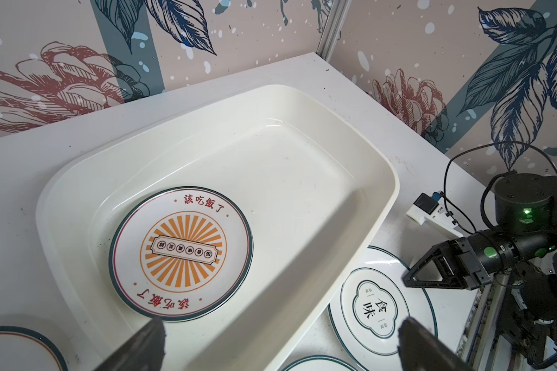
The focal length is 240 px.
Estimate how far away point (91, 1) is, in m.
0.369
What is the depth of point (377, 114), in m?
0.687
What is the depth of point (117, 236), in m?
0.312
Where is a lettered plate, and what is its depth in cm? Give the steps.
Location: (372, 302)
Edge pixels: (355, 360), (405, 287)
Size in pixels = √((405 - 355)² + (360 - 287)²) = 88 px
Real size ≈ 14.3 cm
Depth = focal length · real size / size in pixels = 240 · 14.3 / 88 = 39.0 cm
